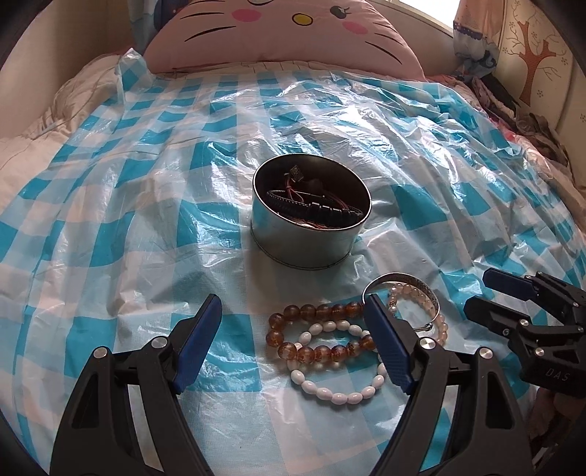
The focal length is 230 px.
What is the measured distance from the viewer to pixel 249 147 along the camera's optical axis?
0.869 ft

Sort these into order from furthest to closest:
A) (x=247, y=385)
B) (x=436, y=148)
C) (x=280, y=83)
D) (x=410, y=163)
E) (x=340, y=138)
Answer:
(x=280, y=83) → (x=436, y=148) → (x=340, y=138) → (x=410, y=163) → (x=247, y=385)

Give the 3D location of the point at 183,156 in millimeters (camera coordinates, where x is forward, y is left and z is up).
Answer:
(244, 133, 101)

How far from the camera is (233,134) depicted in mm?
286

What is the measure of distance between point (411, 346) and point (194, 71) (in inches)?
35.51

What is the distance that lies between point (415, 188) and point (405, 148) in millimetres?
85

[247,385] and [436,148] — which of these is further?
[436,148]

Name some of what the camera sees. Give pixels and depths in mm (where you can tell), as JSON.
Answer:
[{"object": "round metal tin", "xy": [311, 223], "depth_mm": 156}, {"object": "pink cat-face pillow", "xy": [293, 33]}, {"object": "pale pink bead bracelet", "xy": [435, 322]}, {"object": "amber bead bracelet", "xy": [318, 333]}, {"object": "white bead bracelet", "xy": [340, 381]}, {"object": "silver bangle", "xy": [414, 282]}]

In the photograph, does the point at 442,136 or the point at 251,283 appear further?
the point at 442,136

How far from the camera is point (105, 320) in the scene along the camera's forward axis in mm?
124

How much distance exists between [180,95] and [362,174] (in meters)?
0.530

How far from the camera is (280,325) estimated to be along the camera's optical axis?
143 mm

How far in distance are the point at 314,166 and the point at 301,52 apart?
0.707m

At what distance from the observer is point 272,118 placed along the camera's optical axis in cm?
34.7

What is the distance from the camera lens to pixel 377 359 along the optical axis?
13.0 cm

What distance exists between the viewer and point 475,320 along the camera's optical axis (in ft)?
0.373

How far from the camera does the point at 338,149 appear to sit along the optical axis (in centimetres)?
27.9

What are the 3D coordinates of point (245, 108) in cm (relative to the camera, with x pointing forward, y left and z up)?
(37.8, 8.7, 25.2)
